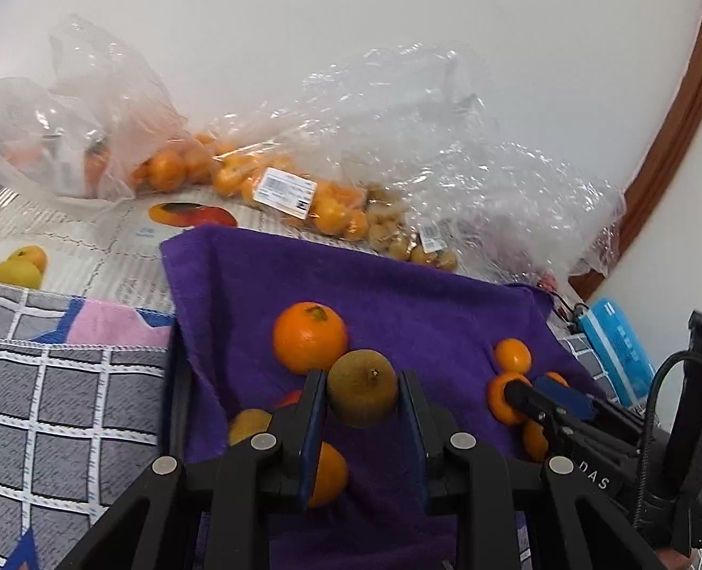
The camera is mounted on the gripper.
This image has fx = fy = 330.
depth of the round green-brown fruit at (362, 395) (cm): 10.5
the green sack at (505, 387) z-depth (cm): green sack not visible
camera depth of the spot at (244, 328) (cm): 19.5
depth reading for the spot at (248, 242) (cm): 21.4
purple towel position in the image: (421, 310)
